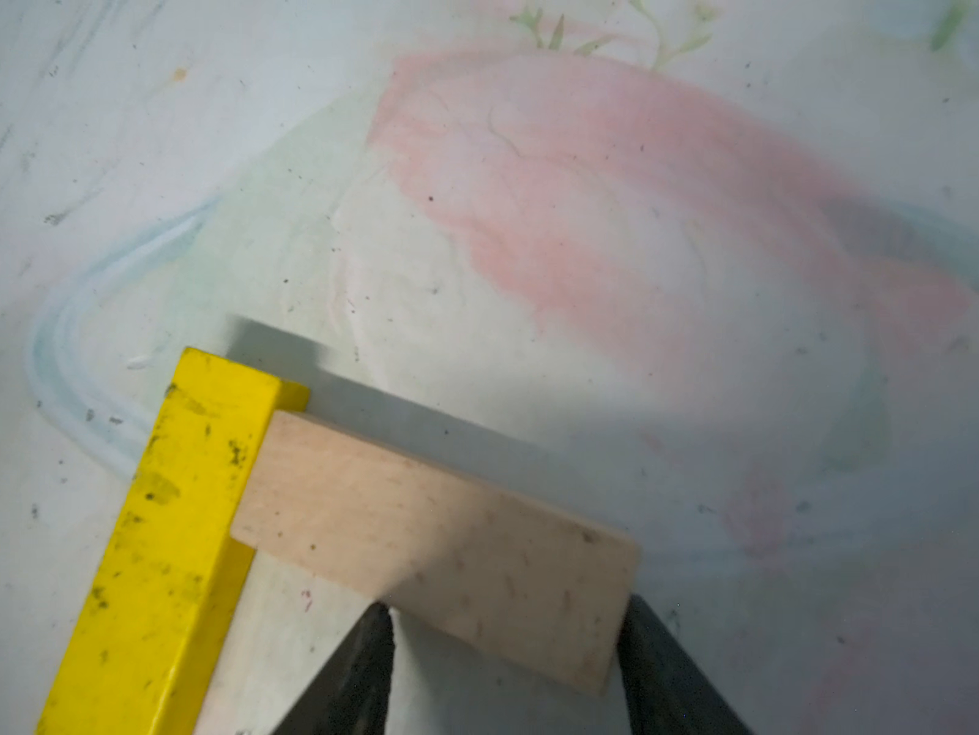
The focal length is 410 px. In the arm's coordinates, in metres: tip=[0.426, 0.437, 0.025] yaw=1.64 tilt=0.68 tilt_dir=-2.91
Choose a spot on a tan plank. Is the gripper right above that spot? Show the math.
Tan plank: pixel (435, 540)
Spot straight below the gripper: (495, 614)
Offset right in the picture ≈ -0.011 m
Offset up in the picture ≈ 0.017 m
Picture right, in the arm's axes = (cos(yaw), sin(yaw)) = (cos(1.64), sin(1.64)) = (-0.069, 0.998)
Picture up, in the arm's axes = (-sin(yaw), cos(yaw)) = (-0.998, -0.069)
Move = offset right * picture right + offset up * picture up = -0.011 * (-0.069, 0.998) + 0.017 * (-0.998, -0.069) = (-0.016, -0.012) m
New position = tip + move = (0.426, 0.437) + (-0.016, -0.012) = (0.410, 0.425) m
Distance to move = sqrt((-0.016)^2 + (-0.012)^2) = 0.02000 m
Lined up (within 0.02 m)? 0.02000 >= 0.02, so no
